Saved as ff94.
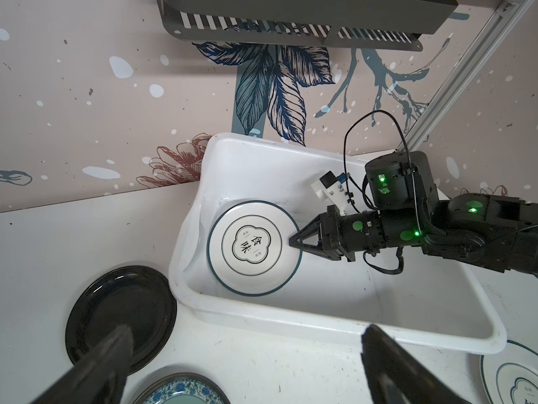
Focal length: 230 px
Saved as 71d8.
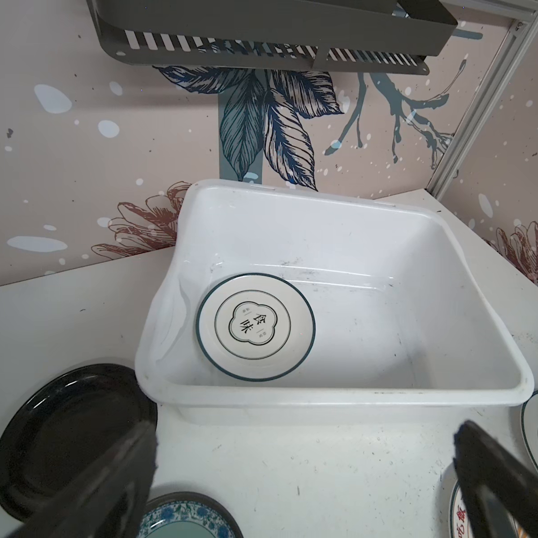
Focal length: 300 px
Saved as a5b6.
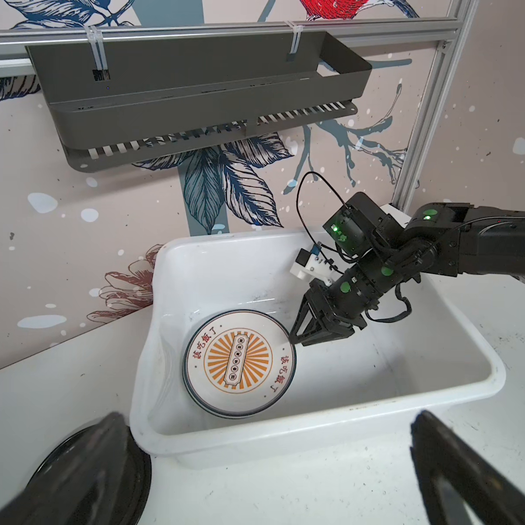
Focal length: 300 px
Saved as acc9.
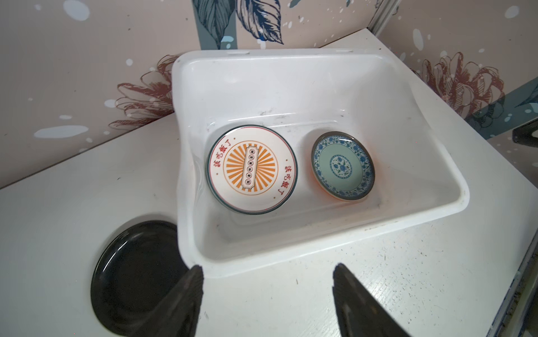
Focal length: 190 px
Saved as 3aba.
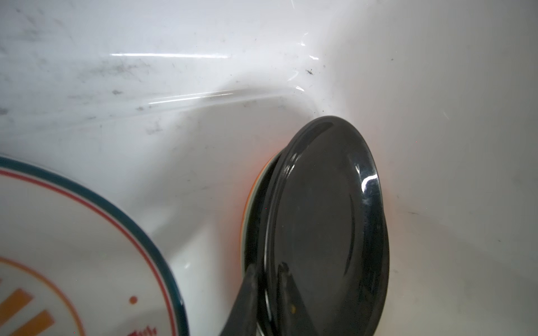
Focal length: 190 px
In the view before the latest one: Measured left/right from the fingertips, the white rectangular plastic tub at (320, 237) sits 67 millimeters to the right.
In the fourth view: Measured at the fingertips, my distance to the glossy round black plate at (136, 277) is 317 millimeters.
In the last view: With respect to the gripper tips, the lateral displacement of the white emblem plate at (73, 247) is 82 millimeters to the left.
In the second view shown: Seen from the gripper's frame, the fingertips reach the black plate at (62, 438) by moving 265 millimeters to the left, 225 millimeters down and 160 millimeters forward.
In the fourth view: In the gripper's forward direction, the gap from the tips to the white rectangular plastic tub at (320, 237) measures 109 millimeters.
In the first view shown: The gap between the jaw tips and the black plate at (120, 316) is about 345 millimeters.
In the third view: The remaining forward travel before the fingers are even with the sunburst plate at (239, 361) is 301 millimeters.
